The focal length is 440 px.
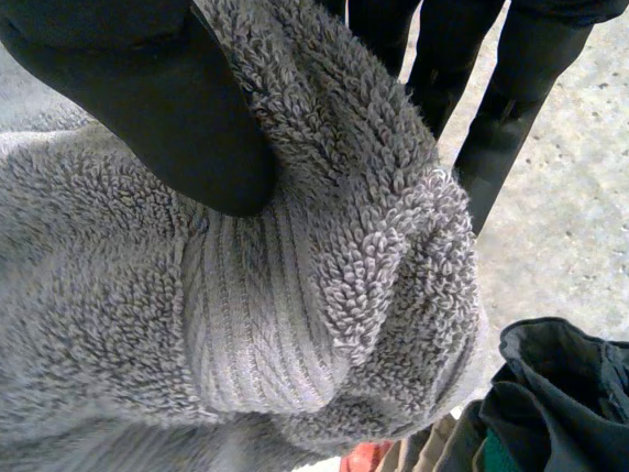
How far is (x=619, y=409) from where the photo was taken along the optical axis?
19.2 cm

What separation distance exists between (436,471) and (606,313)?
40.1cm

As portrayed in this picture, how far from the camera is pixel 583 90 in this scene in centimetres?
47.6

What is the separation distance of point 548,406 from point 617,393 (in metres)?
0.032

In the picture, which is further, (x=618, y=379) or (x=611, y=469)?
(x=618, y=379)

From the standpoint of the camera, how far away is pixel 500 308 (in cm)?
54.6

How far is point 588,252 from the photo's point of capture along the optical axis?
50.6 cm

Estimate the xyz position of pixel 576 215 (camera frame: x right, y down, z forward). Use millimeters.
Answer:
(308, -25, 501)

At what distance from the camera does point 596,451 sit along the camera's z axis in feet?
0.569

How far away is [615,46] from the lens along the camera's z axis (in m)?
0.460

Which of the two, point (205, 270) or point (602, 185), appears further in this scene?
point (602, 185)

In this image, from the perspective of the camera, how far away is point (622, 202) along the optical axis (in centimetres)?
48.6

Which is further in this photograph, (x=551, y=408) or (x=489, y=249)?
(x=489, y=249)

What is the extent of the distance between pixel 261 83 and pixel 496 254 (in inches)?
20.24

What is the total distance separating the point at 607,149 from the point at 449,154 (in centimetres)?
17.3

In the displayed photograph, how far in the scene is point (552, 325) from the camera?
27.4 centimetres

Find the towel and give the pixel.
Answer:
[335, 264]

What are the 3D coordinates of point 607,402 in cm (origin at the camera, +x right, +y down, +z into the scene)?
(13.8, 7.8, 19.9)
